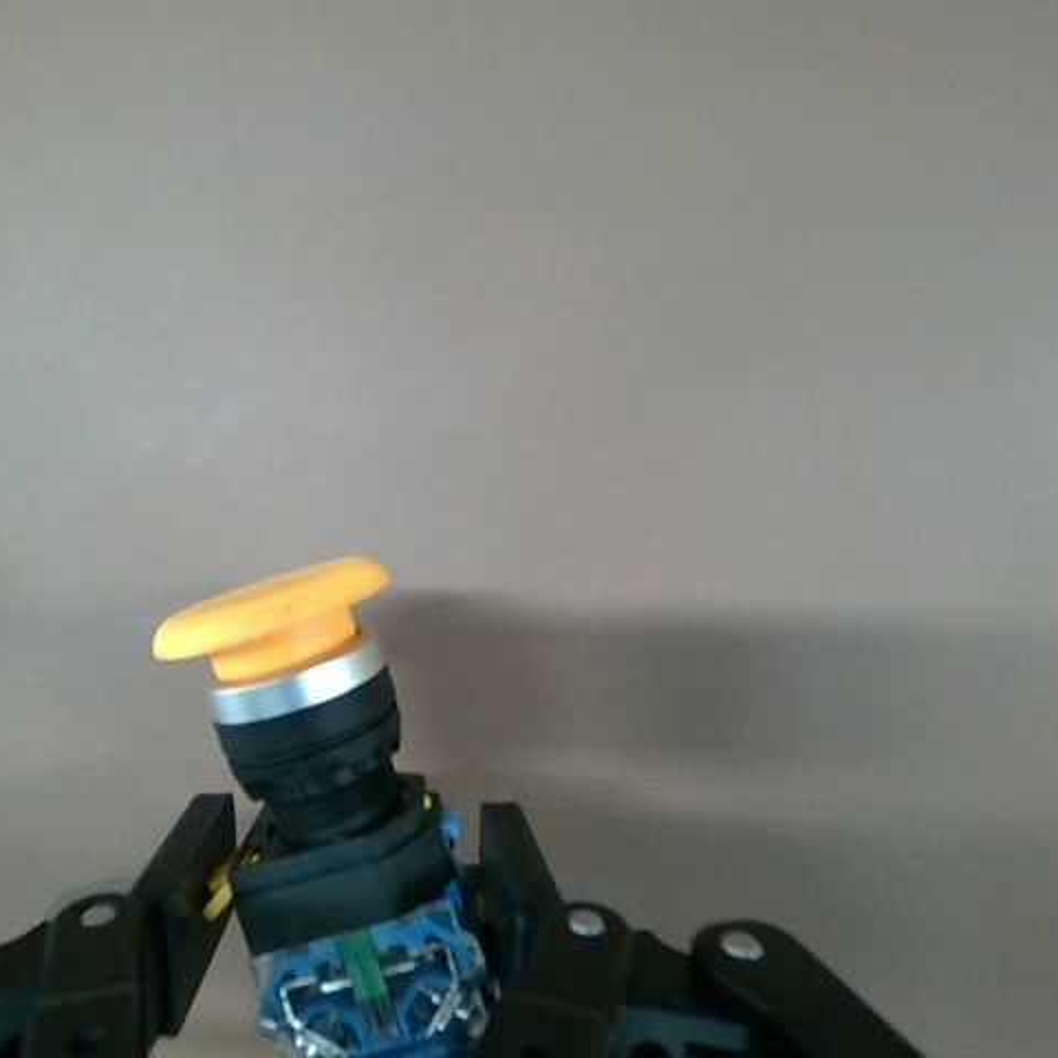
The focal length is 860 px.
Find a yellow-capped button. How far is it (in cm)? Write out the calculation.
Position in the image: (270, 629)
Opposite edges: (261, 583), (291, 673)
Size in the image = √((291 - 261)² + (673 - 583)²) = 95 px
True size ≈ 1.4 cm
Depth = focal length × true size / size in the image = 860 × 1.4 / 95 = 12.7 cm
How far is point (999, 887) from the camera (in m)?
0.20
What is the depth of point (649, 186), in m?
0.20
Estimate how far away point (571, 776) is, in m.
0.20
